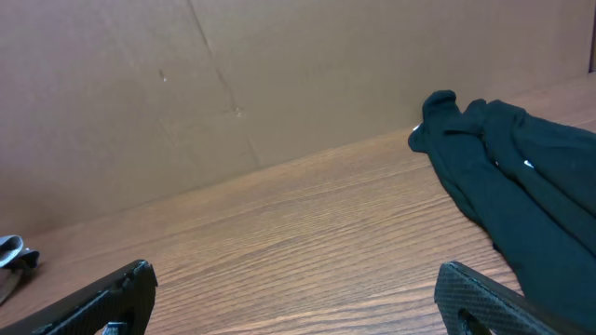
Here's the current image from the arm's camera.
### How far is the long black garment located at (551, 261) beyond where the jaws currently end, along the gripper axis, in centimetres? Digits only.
12.3

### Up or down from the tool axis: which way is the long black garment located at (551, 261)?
down

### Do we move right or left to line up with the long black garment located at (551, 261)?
right

